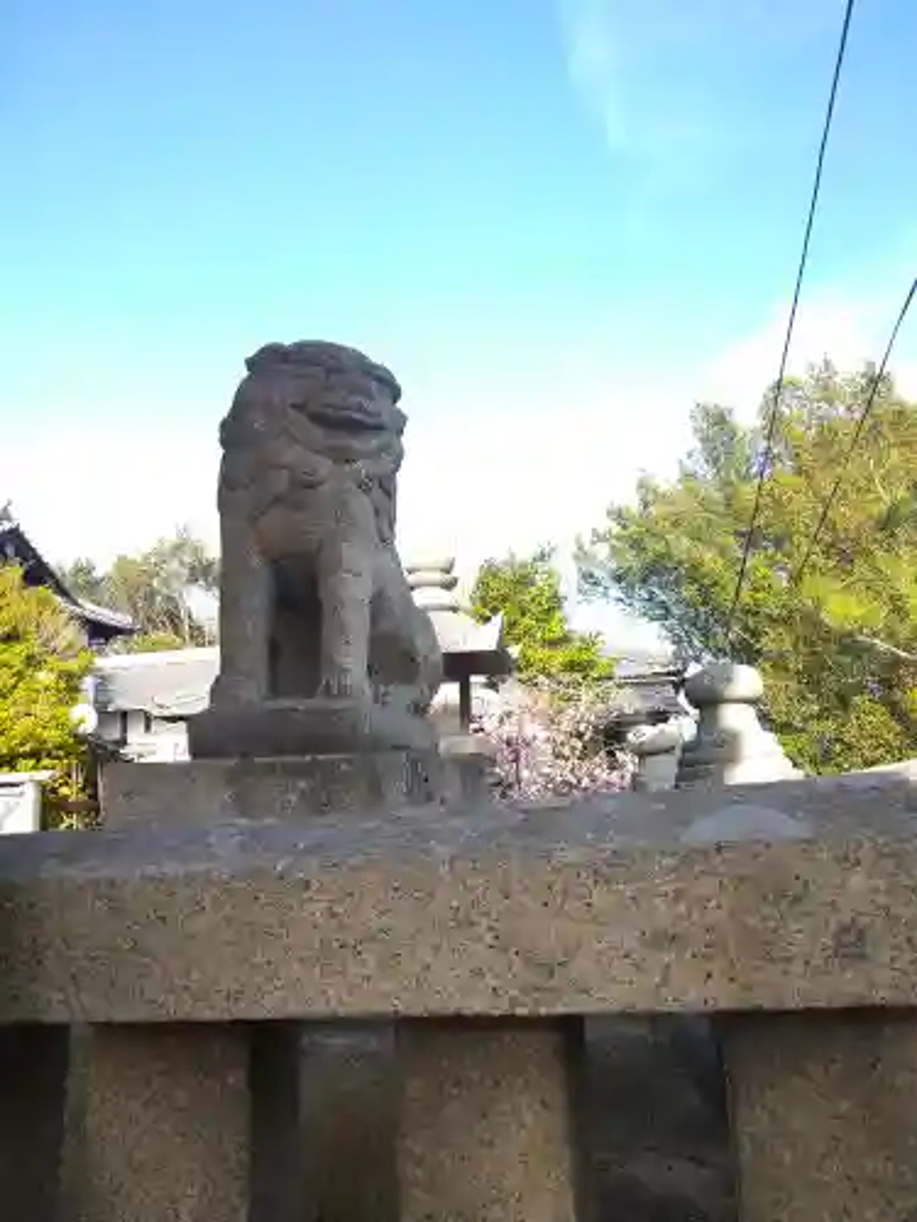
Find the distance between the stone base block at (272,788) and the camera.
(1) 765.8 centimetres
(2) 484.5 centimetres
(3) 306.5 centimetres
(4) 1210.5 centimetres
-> (3) 306.5 centimetres
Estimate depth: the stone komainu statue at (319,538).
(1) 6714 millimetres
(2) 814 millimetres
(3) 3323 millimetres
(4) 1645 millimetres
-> (3) 3323 millimetres
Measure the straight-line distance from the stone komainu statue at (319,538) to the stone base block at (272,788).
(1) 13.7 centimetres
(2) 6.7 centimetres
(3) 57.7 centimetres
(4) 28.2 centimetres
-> (3) 57.7 centimetres
